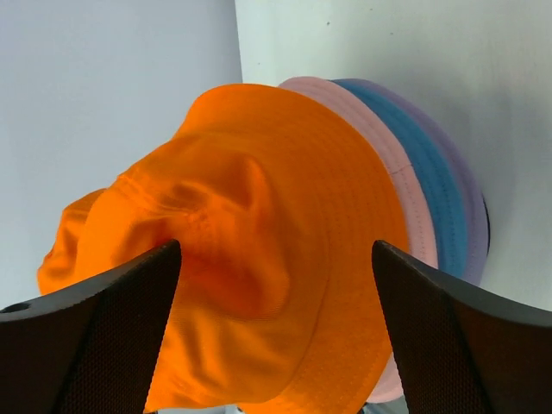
[request] What's the difference between how far the orange hat seen at (x=260, y=260) is and how far pixel (x=483, y=297) is from the camera in centimeters?
[reply] 7.1 centimetres.
[request] Tell me the distance from the viewpoint to pixel (x=316, y=279). Give it in centimeters.
[reply] Its depth is about 16.6 centimetres.
[request] how far apart pixel (x=181, y=197) and pixel (x=483, y=297)
Give it in centimeters.
[reply] About 12.4 centimetres.
[request] Tell me which of pixel (x=47, y=133) and pixel (x=448, y=327) is more distant from the lens.
[reply] That's pixel (x=47, y=133).
[request] How far into the scene is pixel (x=148, y=24), counting from the camera in centimeters?
[reply] Depth: 70.8 centimetres.
[request] How far is the orange hat seen at (x=260, y=260) away from pixel (x=269, y=172) in centimeters?
[reply] Estimated: 4.2 centimetres.
